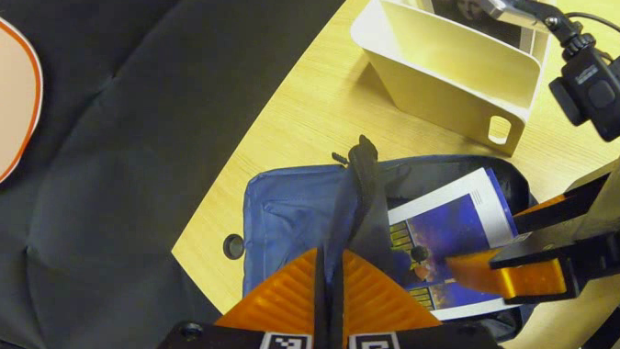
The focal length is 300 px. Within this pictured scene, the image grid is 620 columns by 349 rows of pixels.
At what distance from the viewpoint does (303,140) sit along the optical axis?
544mm

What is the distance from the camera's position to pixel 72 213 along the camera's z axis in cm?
34.9

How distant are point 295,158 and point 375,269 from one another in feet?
1.418

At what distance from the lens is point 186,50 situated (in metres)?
0.363

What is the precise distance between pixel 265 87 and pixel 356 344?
0.569 m

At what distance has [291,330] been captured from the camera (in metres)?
0.082

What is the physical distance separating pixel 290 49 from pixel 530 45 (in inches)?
17.79

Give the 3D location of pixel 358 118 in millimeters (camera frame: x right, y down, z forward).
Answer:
(86, -112, 504)

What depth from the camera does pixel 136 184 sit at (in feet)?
1.448

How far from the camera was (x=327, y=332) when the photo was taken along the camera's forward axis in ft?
0.268

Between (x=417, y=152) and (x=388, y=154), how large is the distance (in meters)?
0.048

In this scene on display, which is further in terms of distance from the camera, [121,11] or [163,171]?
[163,171]

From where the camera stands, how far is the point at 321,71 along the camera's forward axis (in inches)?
22.35

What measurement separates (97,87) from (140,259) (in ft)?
1.411

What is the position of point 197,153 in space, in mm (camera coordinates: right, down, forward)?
(-212, -40, 525)

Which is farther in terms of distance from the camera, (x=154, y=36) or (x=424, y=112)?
(x=424, y=112)

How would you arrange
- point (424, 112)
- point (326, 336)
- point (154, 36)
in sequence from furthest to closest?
point (424, 112) → point (154, 36) → point (326, 336)

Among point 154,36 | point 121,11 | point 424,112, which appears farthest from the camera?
point 424,112

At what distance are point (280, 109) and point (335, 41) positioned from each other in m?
0.209

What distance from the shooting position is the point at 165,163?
471 mm

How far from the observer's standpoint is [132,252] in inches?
20.20

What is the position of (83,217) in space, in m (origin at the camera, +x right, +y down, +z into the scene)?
(-0.367, 0.095, 0.370)
